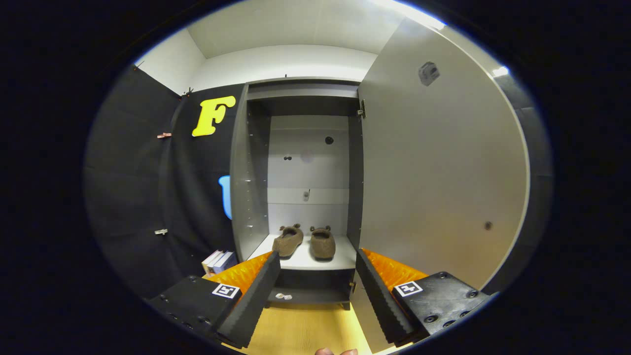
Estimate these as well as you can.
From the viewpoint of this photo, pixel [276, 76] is 88.0 centimeters away.
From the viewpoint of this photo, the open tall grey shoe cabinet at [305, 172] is 68.1 centimeters away.
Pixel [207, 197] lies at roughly 75.3 centimeters from the camera.
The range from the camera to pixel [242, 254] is 36.9 centimeters.
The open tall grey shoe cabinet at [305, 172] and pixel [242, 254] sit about 44.5 centimeters from each other.
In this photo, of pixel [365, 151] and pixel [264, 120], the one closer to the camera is pixel [365, 151].
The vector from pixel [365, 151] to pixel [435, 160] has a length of 25.2 centimeters.
